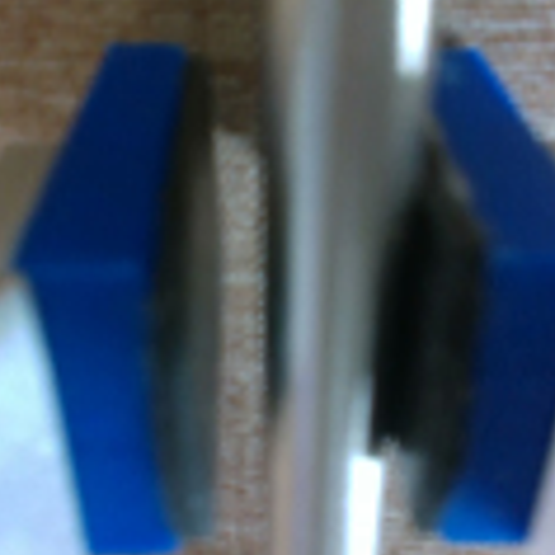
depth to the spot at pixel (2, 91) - 0.096 meters
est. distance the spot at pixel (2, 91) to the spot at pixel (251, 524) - 0.080 meters
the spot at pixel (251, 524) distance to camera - 0.125 meters
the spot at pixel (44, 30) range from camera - 0.093 meters
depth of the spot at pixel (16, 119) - 0.097 meters
